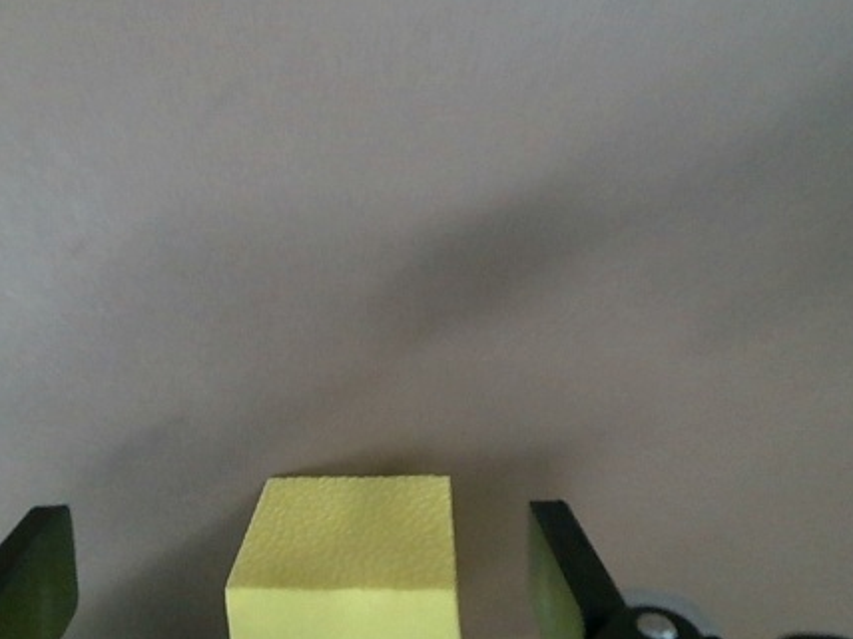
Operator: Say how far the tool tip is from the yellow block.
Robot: 3.4 cm
